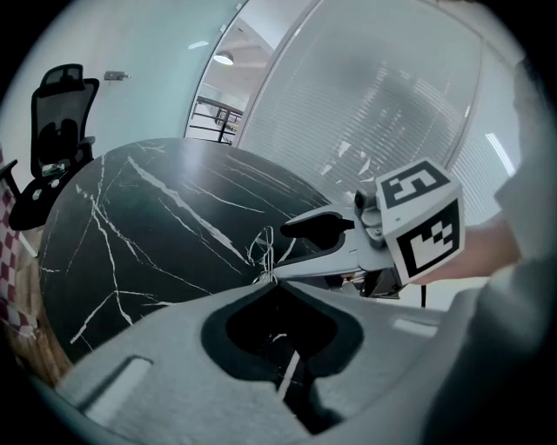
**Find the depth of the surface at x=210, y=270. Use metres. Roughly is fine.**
0.13

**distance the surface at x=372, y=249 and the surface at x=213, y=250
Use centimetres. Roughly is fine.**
17

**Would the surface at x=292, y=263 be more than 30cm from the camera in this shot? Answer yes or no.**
no

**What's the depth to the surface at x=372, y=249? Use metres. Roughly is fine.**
0.10

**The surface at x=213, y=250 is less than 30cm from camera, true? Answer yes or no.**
yes

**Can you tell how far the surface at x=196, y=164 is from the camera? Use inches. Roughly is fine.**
12

